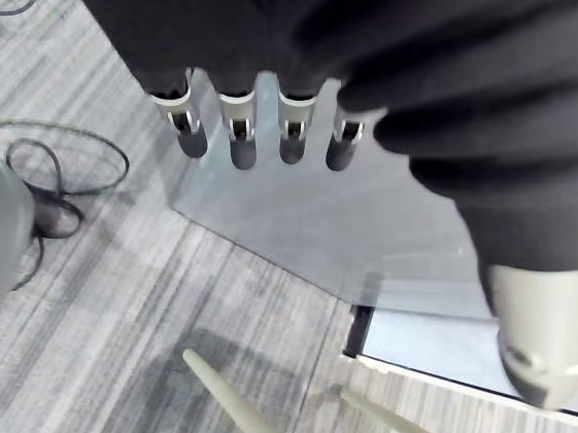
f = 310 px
Of the point at (x=505, y=122) and the point at (x=194, y=389), the shallower in depth is the point at (x=505, y=122).
The camera is separated from the point at (x=17, y=329) by 49.4 cm.
From where the picture was taken, the point at (x=135, y=408) is about 55.2 cm away.
From where the picture was taken, the point at (x=529, y=107) is about 6.7 cm away.
From the point at (x=194, y=389) to the point at (x=505, y=122) it is 67.3 cm.
Straight-line distance, the point at (x=460, y=59) to the point at (x=529, y=107): 2.0 cm.
Between the point at (x=200, y=268) and the point at (x=460, y=59), the more distant from the lens is the point at (x=200, y=268).
